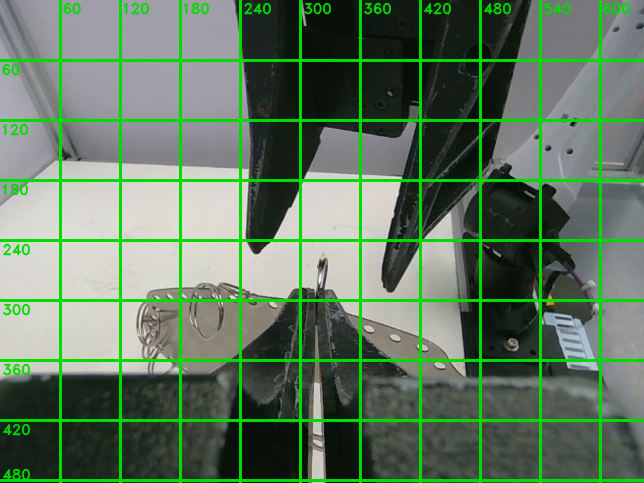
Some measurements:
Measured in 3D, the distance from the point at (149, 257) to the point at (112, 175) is 247 mm.
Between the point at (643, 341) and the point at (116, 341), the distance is 554 mm.
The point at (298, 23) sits 168 mm from the camera.
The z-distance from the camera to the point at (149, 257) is 567 mm.
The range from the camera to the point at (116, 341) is 471 mm.
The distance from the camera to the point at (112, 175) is 733 mm.
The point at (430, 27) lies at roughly 155 mm from the camera.
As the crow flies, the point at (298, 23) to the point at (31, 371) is 463 mm.
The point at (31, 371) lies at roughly 451 mm from the camera.
